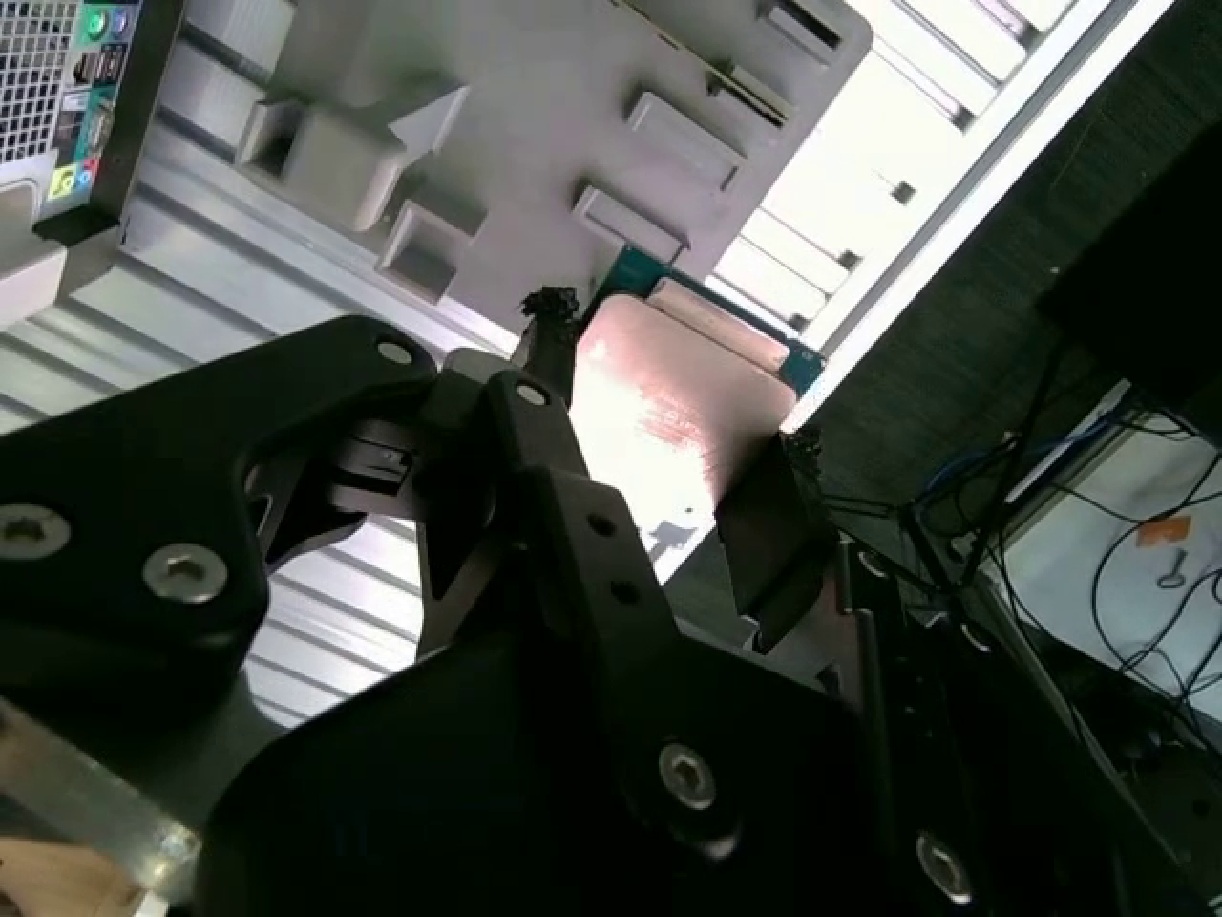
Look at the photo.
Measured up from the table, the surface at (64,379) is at 0 in.
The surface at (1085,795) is 12 in above the table.
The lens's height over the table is 15 in.
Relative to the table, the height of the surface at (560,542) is 12 in.
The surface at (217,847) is 14 in above the table.
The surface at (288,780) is 13 in above the table.
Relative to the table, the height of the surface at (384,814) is 13 in.
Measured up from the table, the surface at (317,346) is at 11 in.
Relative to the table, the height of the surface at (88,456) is 12 in.
